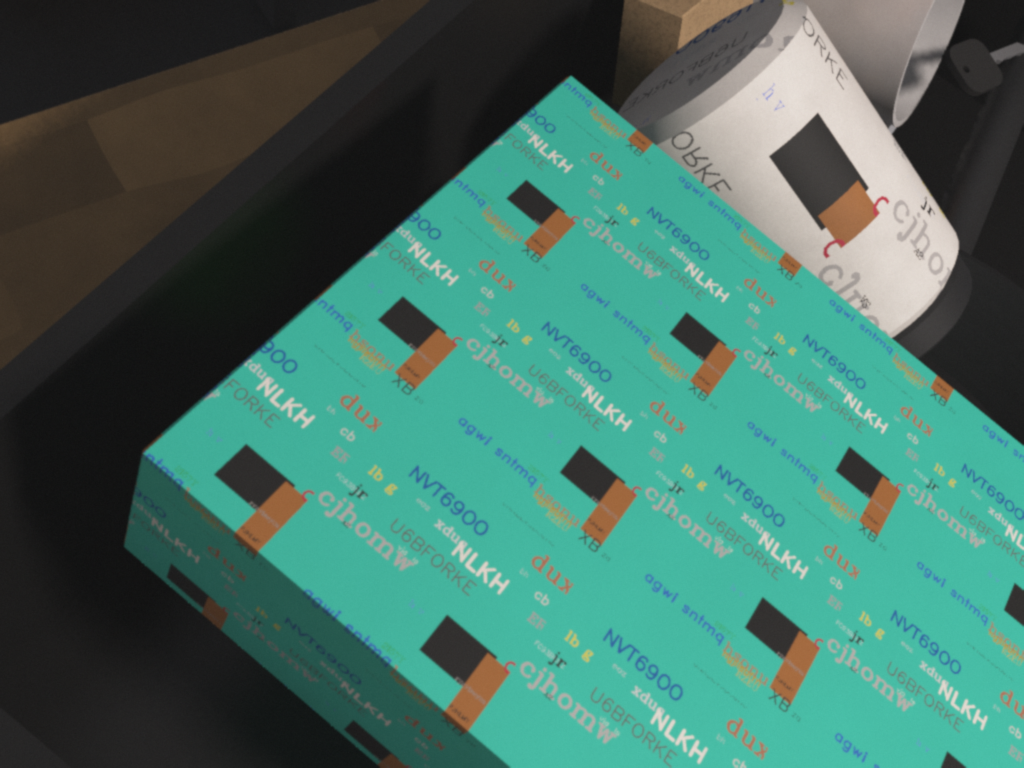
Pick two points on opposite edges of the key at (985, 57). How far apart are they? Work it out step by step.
Real span ≈ 2.4 cm
Edge pixels: (979, 41), (997, 85)
Span in the image = √((997 − 979)² + (85 − 41)²) = 48 px
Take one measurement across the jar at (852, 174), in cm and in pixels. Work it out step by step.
Real span ≈ 14.3 cm
Edge pixels: (690, 41), (968, 269)
Span in the image = √((968 − 690)² + (269 − 41)²) = 360 px
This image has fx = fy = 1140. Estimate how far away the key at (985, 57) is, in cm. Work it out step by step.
Distance = focal length × real span ÷ span in the image = 1140 × 2.4 ÷ 48 = 57.0 cm
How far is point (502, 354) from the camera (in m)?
0.30
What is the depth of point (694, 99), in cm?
39.9
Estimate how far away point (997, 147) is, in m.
0.55
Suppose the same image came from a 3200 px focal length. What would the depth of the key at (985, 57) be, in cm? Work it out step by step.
Distance = focal length × real span ÷ span in the image = 3200 × 2.4 ÷ 48 = 160.0 cm
